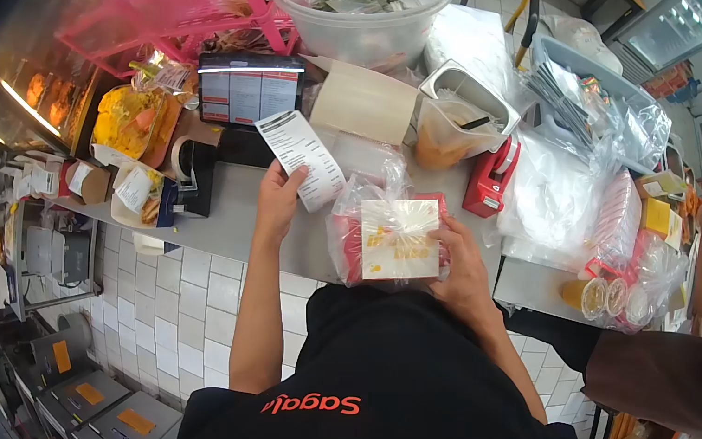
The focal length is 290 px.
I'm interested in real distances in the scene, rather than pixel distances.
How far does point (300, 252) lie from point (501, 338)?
477 millimetres

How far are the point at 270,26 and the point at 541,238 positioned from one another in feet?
2.150

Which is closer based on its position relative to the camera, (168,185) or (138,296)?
(168,185)

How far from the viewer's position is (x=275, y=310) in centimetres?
40.6

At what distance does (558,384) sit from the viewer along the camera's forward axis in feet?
4.135

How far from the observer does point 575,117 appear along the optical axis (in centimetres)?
44.0

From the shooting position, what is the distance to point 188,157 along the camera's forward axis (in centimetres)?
49.9

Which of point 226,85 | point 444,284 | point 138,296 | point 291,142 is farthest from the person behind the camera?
point 138,296

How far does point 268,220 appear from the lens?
1.331ft

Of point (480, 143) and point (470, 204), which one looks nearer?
point (480, 143)

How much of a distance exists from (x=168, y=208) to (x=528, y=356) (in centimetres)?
182.7

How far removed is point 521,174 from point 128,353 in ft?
8.087

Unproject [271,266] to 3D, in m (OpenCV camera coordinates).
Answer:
(-0.117, 0.068, 0.408)

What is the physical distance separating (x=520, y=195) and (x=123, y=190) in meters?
0.811

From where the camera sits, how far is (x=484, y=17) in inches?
21.02

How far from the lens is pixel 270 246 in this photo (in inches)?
15.97

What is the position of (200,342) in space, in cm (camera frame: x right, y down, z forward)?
(-90.6, 72.1, 142.4)

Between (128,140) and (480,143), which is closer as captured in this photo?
(480,143)

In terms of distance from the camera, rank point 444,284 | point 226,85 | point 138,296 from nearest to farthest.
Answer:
point 444,284 → point 226,85 → point 138,296

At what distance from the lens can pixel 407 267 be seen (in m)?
0.383

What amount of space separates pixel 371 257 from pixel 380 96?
0.355 meters

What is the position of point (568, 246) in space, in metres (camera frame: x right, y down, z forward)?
(0.482, 0.054, 0.496)

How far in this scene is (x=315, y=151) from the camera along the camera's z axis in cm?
45.8
